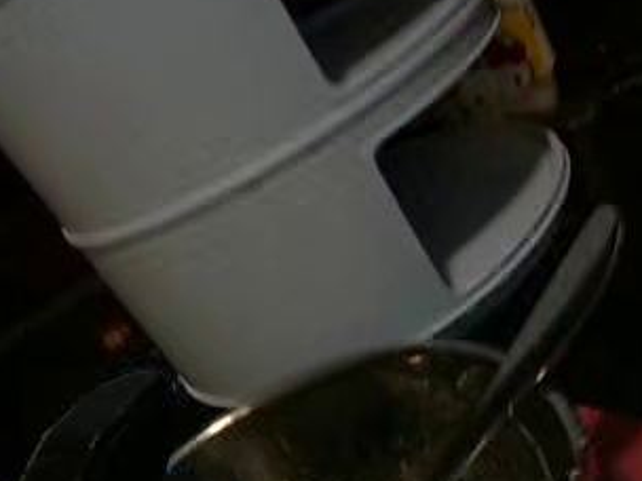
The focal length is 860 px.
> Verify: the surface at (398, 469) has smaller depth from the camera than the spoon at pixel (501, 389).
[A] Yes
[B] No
B
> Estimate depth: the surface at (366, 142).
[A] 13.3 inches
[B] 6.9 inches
A
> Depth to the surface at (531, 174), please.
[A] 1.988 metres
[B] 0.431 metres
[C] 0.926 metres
B
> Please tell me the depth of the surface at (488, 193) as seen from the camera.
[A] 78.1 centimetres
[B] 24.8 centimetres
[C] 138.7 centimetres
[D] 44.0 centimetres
D
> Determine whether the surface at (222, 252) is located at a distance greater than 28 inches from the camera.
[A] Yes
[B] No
B
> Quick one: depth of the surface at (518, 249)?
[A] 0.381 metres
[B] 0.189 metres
A
